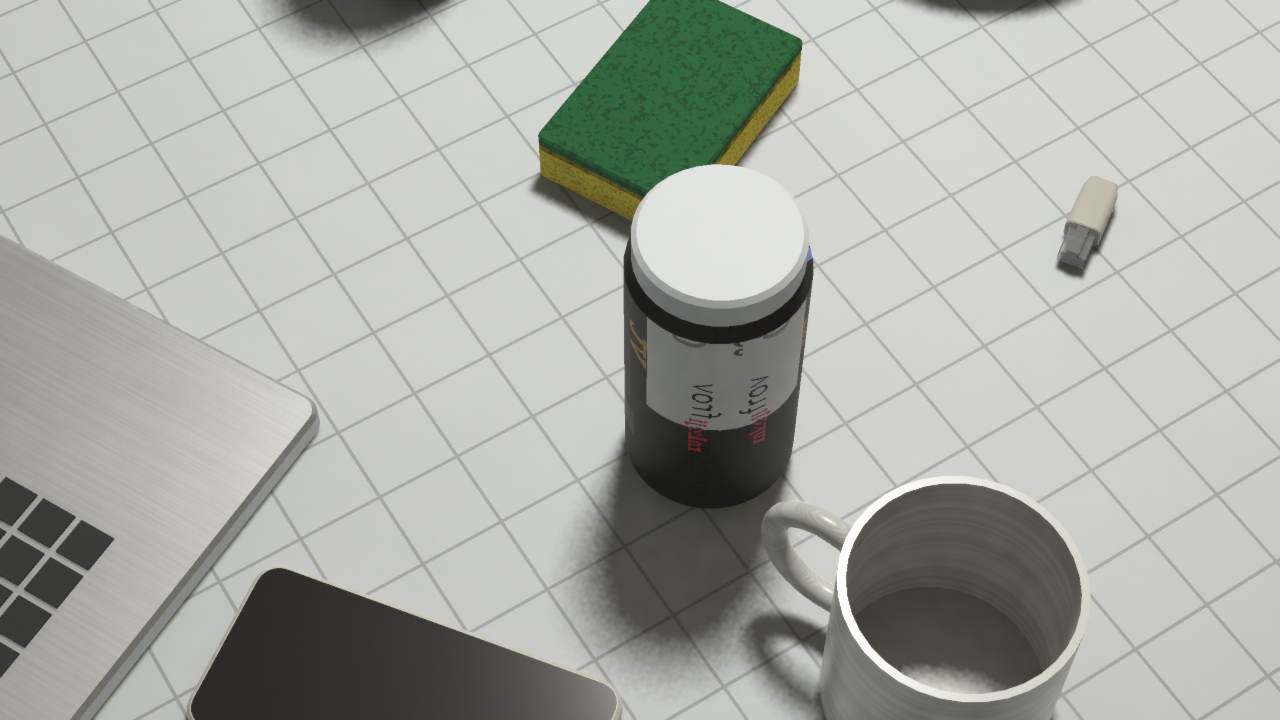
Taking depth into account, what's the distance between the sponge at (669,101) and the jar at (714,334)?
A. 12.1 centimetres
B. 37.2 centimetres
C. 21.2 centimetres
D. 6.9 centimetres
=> C.
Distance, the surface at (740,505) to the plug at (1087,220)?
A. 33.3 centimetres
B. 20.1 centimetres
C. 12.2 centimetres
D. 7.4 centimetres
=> B.
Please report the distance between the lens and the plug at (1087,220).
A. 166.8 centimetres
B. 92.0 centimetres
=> B.
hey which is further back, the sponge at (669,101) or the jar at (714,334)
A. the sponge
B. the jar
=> A.
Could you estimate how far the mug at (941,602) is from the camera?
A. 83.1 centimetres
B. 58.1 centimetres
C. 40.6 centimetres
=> A.
